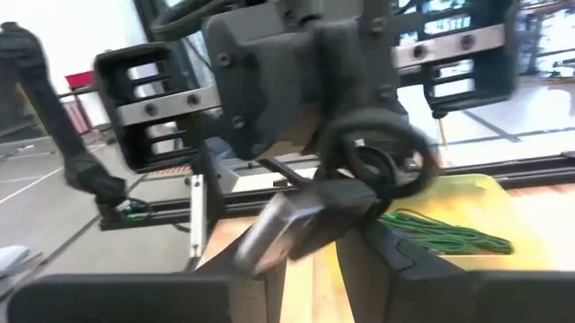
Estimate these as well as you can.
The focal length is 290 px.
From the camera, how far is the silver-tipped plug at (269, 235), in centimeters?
roughly 6.5 cm
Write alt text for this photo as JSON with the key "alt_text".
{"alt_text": "Wrist-camera view of black gripper fingers below a blurry dark cable with a metallic end, with black robotic hardware above and a bright indoor space behind."}
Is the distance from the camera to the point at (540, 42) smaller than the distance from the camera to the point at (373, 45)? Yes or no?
no
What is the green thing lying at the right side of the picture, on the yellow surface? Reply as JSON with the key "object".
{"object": "a bundle of green cable or cord"}
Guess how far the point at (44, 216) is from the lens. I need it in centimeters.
roughly 279.5 cm
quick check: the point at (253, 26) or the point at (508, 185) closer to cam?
the point at (253, 26)
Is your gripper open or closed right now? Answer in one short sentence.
The gripper at the bottom of the view is partly open, with a gap between its fingers.
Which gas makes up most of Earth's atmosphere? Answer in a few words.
Nitrogen
